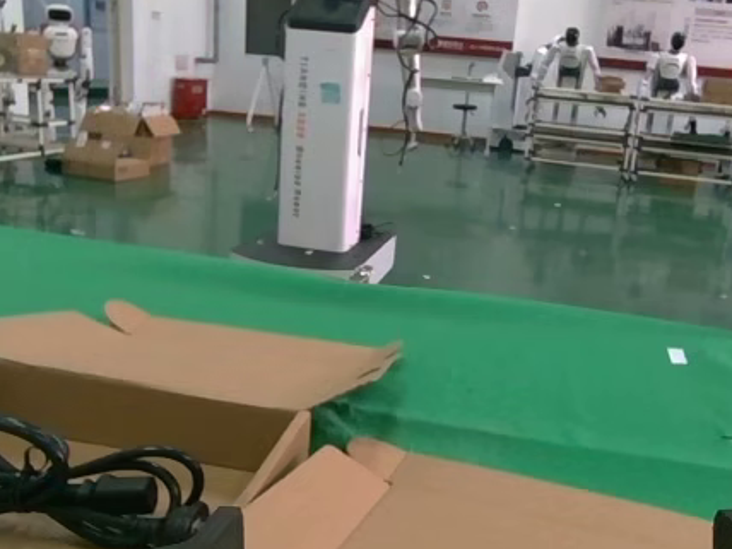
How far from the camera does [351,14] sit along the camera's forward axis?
7.935 feet

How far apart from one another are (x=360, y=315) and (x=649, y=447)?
34.1cm

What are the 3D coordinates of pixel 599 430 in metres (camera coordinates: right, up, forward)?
(0.190, -0.127, 0.535)

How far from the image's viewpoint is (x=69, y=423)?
0.501 m

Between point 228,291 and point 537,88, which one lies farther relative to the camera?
point 537,88

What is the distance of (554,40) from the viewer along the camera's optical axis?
20.148 feet

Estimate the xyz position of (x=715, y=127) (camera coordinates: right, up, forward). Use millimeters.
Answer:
(3038, 1278, 5510)

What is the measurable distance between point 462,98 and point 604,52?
141.1 cm

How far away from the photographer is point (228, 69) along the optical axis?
23.318ft

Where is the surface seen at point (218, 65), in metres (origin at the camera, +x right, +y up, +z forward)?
(-1.555, 2.213, 7.164)

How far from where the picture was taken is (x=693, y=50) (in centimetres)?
585.7

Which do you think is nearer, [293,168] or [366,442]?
[366,442]

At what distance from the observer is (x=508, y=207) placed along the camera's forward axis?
15.113ft

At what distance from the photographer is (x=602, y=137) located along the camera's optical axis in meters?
5.806

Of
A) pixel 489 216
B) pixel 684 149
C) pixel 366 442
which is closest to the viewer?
pixel 366 442

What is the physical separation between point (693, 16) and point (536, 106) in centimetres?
170.2

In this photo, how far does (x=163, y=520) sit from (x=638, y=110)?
594.7 centimetres

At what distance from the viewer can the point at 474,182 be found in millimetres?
5272

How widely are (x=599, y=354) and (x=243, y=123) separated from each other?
22.154ft

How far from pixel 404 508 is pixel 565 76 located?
6075 mm

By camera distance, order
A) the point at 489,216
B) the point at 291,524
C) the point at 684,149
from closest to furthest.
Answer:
1. the point at 291,524
2. the point at 489,216
3. the point at 684,149

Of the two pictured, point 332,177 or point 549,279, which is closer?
point 332,177

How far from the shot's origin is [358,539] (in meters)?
0.391
